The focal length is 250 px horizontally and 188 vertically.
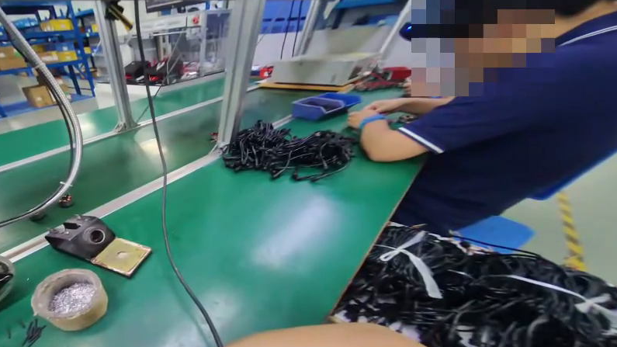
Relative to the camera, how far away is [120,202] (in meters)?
0.419

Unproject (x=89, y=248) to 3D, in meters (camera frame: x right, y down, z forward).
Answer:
(-0.275, 0.135, 0.256)

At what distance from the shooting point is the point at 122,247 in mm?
309

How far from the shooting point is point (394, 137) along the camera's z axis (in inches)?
31.79

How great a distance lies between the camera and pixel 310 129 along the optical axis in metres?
1.168

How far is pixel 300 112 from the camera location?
111.8 centimetres

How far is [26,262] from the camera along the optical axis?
0.724 ft

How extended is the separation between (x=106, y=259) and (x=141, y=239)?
7.9 cm

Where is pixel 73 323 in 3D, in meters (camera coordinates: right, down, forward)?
(-0.221, 0.219, 0.168)

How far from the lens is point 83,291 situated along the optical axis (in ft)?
0.730

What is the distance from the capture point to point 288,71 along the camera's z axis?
164.7cm

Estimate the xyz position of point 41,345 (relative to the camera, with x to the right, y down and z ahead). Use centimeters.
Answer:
(-26.3, 26.2, 14.9)

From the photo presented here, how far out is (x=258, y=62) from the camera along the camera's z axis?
2175 millimetres

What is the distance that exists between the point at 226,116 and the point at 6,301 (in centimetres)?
69.6
